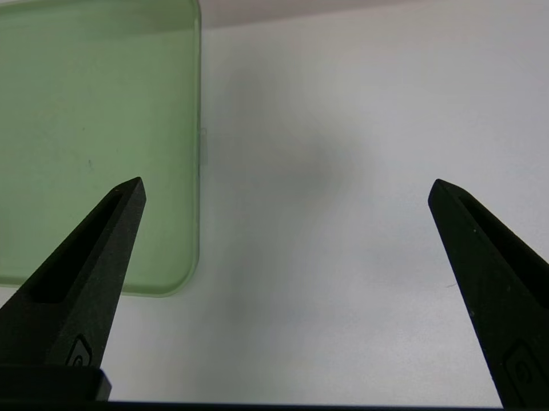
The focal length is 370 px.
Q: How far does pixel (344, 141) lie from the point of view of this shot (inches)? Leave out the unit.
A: 11.4
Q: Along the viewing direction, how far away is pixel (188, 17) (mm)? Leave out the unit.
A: 316
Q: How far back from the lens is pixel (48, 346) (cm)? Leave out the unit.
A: 6.1
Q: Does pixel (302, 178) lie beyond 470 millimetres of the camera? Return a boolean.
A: False
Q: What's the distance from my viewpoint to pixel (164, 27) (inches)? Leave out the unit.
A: 12.6
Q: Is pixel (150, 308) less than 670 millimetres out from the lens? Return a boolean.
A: True
